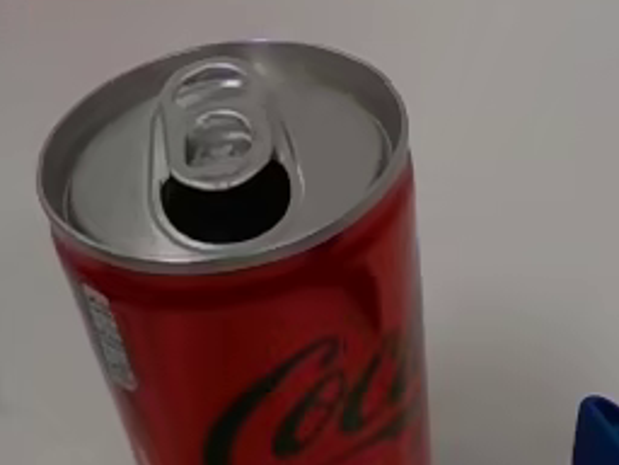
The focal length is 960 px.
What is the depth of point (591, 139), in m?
0.285
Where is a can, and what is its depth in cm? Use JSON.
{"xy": [252, 342], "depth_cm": 12.1}
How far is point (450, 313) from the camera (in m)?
0.238
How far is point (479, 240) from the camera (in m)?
0.257
